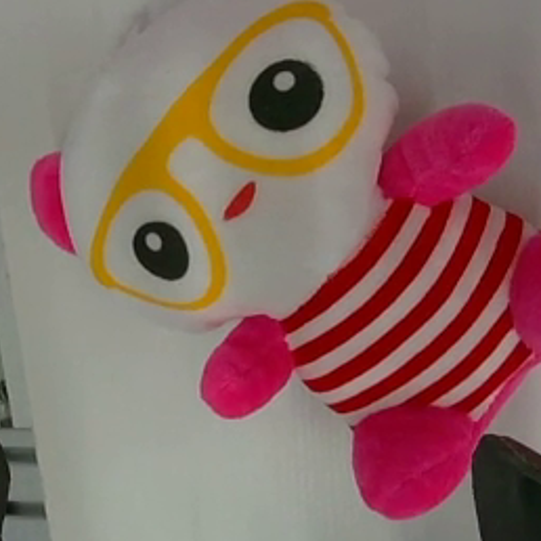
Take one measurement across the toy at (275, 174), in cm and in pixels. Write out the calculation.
Actual size ≈ 16.9 cm
Opposite edges: (139, 34), (501, 408)
Apparent size = √((501 - 139)² + (408 - 34)²) = 520 px
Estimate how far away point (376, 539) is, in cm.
34.7
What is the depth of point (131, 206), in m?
0.253
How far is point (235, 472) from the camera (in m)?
0.359
